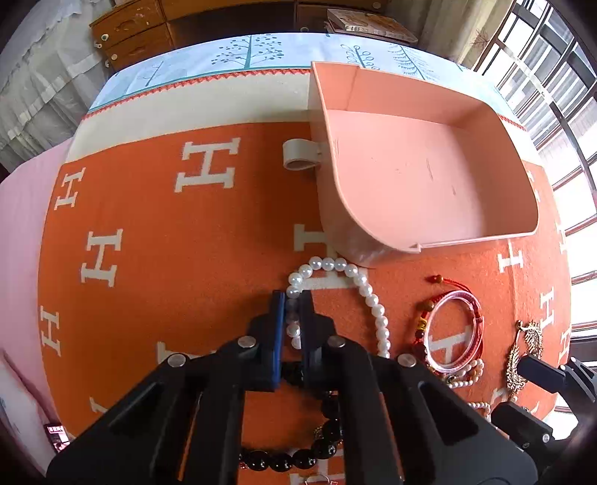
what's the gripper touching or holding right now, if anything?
looks like a beaded bracelet
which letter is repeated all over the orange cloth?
h
depth check: the empty pink tray located at (429,179) vs the spot located at (299,155), which is farther
empty pink tray
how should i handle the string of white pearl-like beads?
lift it gently without tugging, so the string doesn't snap.
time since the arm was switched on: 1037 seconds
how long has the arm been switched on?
1037 seconds
